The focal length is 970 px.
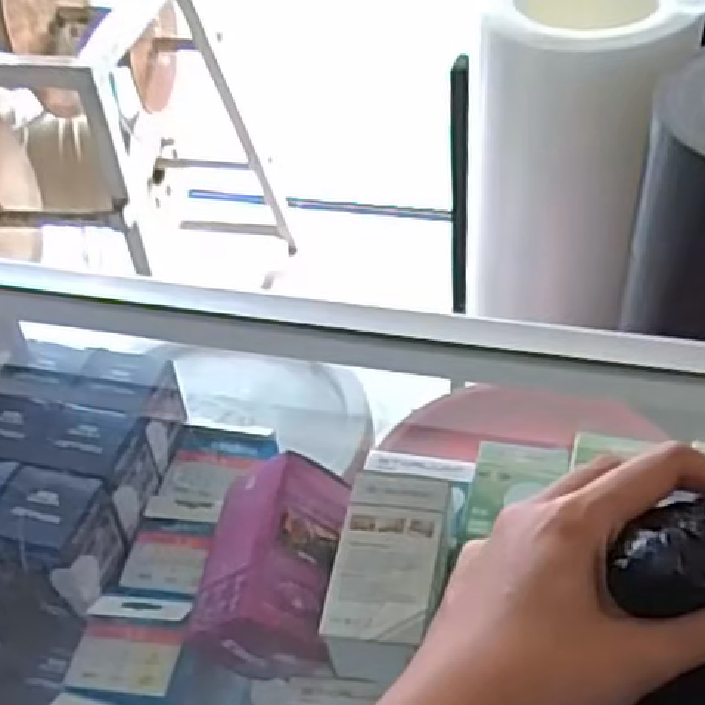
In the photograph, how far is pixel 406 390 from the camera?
1013mm

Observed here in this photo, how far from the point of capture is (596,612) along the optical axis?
273mm

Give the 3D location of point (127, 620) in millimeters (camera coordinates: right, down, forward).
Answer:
(-129, 154, 541)

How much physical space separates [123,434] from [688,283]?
53.4cm

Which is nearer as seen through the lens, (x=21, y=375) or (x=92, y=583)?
(x=92, y=583)

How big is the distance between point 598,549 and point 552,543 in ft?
0.045

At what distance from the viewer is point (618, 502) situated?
0.946 feet

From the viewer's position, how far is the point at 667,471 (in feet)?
0.967

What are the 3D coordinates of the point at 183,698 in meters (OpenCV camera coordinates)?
(-0.095, 0.194, 0.520)

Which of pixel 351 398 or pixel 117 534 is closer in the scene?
pixel 117 534

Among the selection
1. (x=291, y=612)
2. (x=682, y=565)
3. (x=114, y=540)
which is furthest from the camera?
(x=114, y=540)

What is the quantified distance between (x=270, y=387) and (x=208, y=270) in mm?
1342

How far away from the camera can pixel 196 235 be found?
229.9 cm

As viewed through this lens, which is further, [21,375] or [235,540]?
[21,375]

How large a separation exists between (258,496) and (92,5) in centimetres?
120.5

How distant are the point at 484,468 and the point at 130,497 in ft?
0.708

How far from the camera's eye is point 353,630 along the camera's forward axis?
468 mm

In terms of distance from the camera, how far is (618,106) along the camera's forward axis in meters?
1.001

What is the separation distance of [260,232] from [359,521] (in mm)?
1887

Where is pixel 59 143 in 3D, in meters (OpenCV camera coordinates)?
(-0.610, -0.424, 2.113)

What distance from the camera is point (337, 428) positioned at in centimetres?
98.6

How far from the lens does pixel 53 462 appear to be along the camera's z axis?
564 mm

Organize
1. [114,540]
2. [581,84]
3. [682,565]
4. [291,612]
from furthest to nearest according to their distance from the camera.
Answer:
[581,84]
[114,540]
[291,612]
[682,565]
